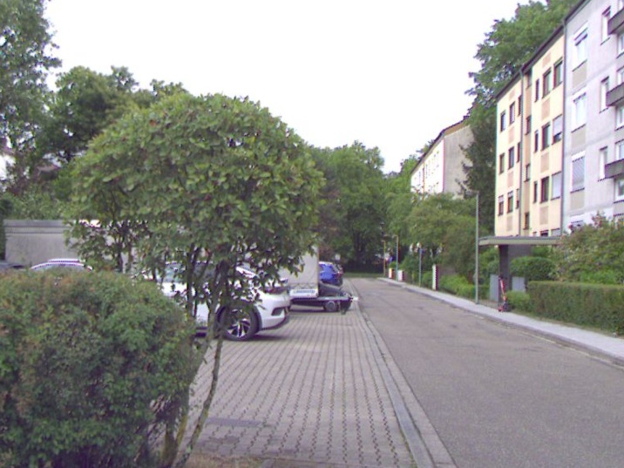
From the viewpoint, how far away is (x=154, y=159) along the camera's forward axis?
633cm

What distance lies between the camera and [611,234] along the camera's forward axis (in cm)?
2748

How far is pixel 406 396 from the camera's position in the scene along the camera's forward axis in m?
10.3

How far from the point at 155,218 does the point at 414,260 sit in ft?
208

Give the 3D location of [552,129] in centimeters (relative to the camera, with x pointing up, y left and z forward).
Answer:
(514, -1198, 4773)

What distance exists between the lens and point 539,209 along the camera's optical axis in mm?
50745

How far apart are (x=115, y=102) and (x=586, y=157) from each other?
27219 mm

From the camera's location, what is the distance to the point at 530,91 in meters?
54.4

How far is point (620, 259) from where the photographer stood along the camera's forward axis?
27.4 metres

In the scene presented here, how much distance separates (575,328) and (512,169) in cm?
3836

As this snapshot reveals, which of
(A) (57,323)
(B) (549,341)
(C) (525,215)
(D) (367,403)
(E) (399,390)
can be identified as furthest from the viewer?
(C) (525,215)

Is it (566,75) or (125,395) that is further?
(566,75)

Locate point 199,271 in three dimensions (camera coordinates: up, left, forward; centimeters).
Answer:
(-27, 88, 664)

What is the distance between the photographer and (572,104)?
44.0 m

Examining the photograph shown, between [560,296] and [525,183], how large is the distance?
3149 cm

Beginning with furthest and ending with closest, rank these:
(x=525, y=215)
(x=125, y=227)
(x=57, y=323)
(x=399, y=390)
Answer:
(x=525, y=215), (x=399, y=390), (x=125, y=227), (x=57, y=323)

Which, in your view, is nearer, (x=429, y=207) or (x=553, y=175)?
(x=553, y=175)

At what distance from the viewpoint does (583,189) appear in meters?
41.9

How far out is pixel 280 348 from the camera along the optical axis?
15.6 metres

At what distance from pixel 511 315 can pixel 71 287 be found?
24.4 meters

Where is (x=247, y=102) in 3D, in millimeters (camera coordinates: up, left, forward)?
(842, 443, 5807)

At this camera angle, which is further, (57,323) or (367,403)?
(367,403)

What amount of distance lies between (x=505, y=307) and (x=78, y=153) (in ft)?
89.8
